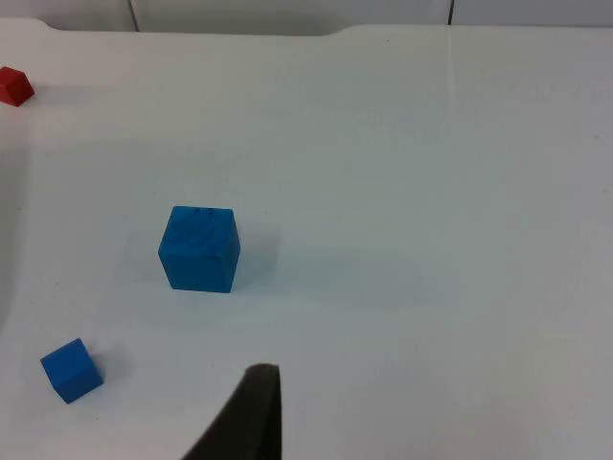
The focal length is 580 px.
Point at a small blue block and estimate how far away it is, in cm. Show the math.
Position in the image: (198, 251)
Edges: (196, 289), (202, 208)
Size in pixels = sqrt((202 - 196)**2 + (289 - 208)**2) = 81 px
True size ~ 6.6 cm
Depth = focal length * true size / size in pixels = 580 * 6.6 / 81 = 47.3 cm
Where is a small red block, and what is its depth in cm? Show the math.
Position in the image: (15, 88)
Edges: (16, 70), (16, 105)
Size in pixels = 105 - 70 = 35 px
True size ~ 3.7 cm
Depth = focal length * true size / size in pixels = 580 * 3.7 / 35 = 61.3 cm
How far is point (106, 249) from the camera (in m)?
0.508
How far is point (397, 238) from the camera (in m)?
0.502
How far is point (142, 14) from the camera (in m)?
0.751
